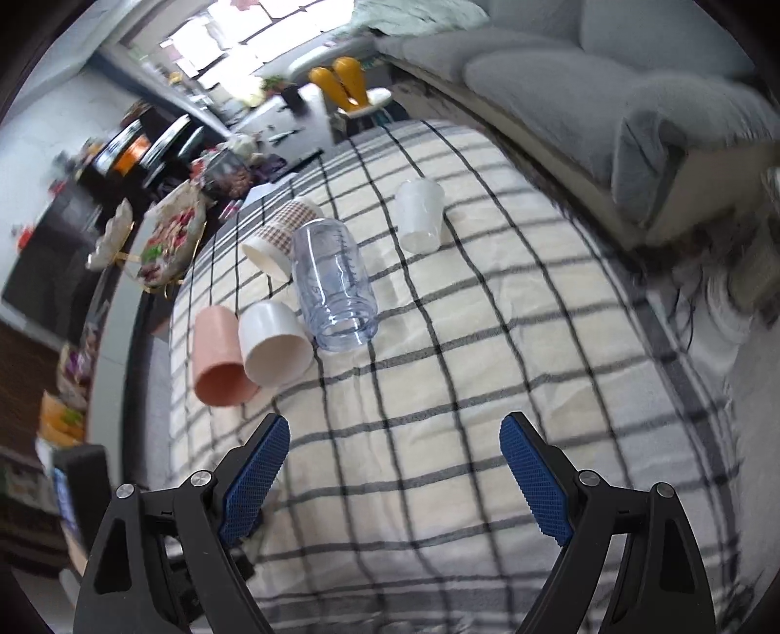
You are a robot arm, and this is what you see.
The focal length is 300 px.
[request] Bucketing x into two bins where bin 0 is the left half, which does the pink cup at column 217, row 359 fall in, column 1 or column 0?
A. column 1
B. column 0
[reply] B
[request] To keep a napkin apart from the pink cup at column 217, row 359, which side of the photo, right or left, should it be placed on?
A. left
B. right
[reply] B
[request] Is the small white cup at column 419, row 215's center x pixel coordinate less than the checked-sleeve paper cup at column 283, row 234's?
A. yes
B. no
[reply] B
[request] Which would survive longer if the image were gradually cropped from the left: the small white cup at column 419, row 215 or the checked-sleeve paper cup at column 283, row 234?
A. the small white cup
B. the checked-sleeve paper cup
[reply] A
